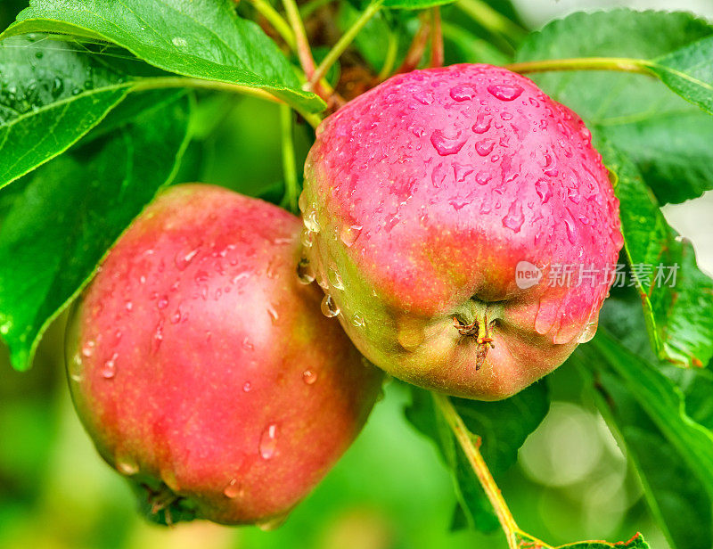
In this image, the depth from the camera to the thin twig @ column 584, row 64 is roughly 26.8cm.
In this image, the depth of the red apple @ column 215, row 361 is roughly 24.4cm.
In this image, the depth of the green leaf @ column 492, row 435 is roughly 27.5cm.
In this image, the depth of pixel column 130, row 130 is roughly 28.1cm.
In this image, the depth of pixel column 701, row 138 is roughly 29.7cm.
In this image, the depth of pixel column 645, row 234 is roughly 24.9cm.
